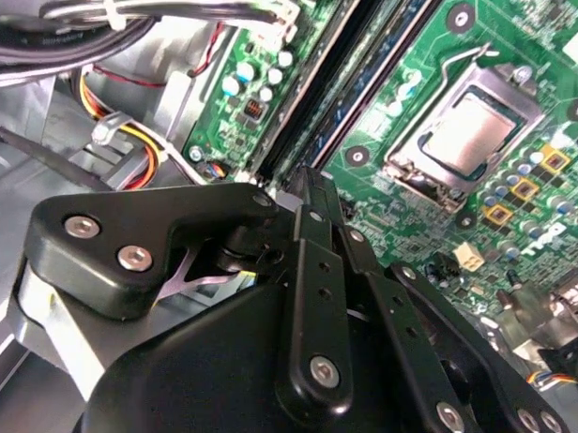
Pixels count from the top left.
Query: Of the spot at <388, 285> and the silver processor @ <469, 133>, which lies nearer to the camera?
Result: the spot at <388, 285>
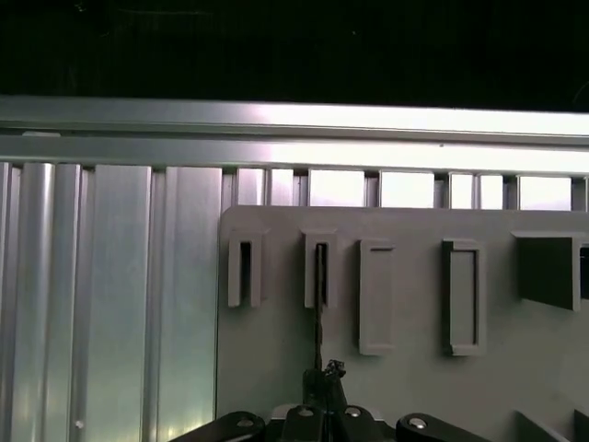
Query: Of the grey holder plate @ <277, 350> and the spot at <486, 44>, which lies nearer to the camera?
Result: the grey holder plate @ <277, 350>
